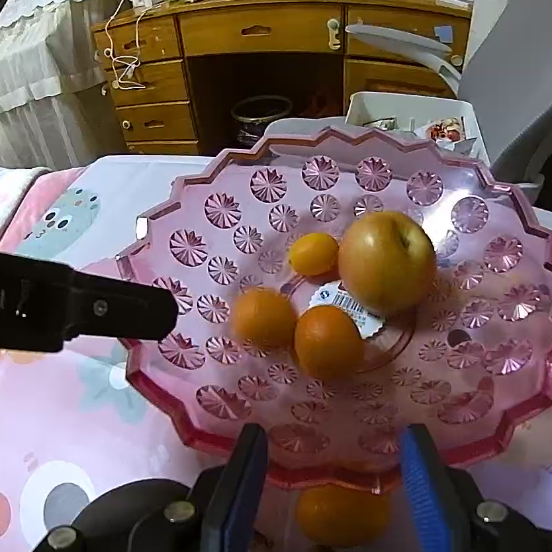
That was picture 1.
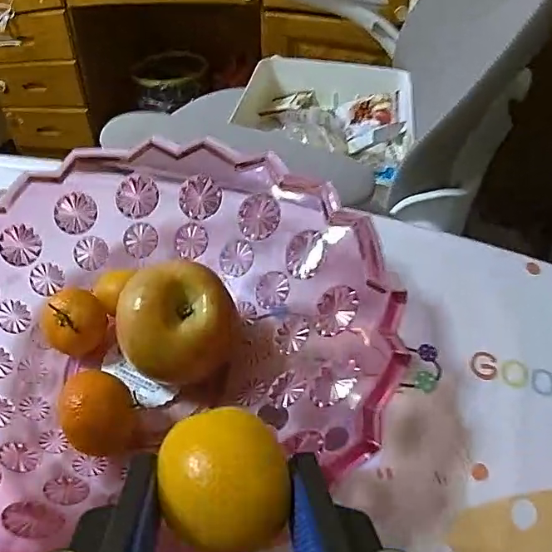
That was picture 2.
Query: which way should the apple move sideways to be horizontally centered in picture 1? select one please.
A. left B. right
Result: A
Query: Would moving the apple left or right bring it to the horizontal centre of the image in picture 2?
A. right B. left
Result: A
